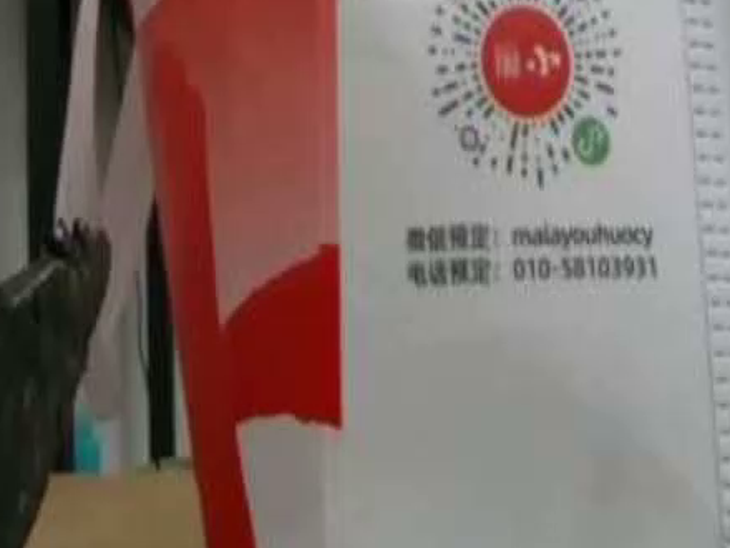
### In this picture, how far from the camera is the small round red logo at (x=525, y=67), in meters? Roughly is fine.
around 0.19 meters

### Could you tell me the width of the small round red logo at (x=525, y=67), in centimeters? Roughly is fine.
around 2 centimeters

